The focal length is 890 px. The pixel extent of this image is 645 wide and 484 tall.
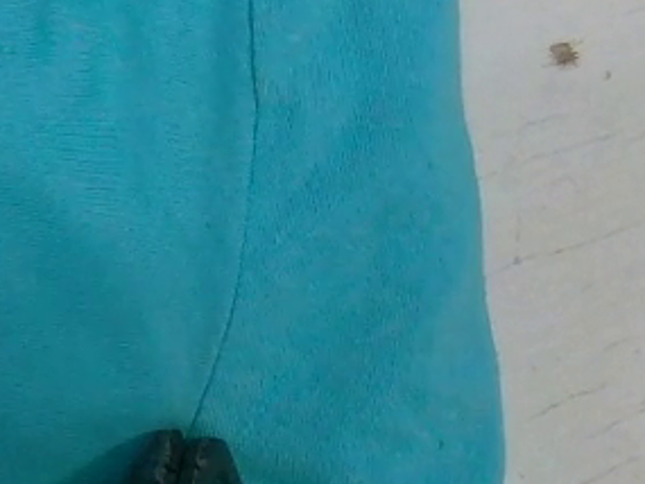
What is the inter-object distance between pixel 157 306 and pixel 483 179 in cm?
7.3

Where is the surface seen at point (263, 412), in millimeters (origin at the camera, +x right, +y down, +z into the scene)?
(-10, 29, 151)

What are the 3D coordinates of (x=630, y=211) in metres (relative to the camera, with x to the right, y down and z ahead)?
(0.064, -0.006, 0.197)

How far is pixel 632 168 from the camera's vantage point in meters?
0.199

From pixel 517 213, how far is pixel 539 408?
0.129ft

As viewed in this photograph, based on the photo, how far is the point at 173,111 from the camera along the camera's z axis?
15.6cm

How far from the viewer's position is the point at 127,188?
14.9cm

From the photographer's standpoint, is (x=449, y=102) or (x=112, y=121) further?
(x=449, y=102)

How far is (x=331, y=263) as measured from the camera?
161mm

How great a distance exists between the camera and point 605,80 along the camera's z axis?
19.9cm

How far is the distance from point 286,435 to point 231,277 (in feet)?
0.095

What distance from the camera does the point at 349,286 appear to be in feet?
0.528

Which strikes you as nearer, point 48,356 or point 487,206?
point 48,356

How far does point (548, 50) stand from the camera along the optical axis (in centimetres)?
19.5

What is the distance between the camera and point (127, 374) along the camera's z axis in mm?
144

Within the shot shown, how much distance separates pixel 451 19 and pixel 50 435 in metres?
0.108

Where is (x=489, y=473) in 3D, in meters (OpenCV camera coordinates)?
(0.032, 0.044, 0.169)

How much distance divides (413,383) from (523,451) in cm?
3.2

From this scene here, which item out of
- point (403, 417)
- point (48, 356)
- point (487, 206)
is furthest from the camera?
point (487, 206)

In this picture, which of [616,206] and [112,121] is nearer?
[112,121]

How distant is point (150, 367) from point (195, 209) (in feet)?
0.094

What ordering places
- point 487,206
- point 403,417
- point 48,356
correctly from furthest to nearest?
point 487,206
point 403,417
point 48,356

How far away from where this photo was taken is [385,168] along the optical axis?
0.550ft
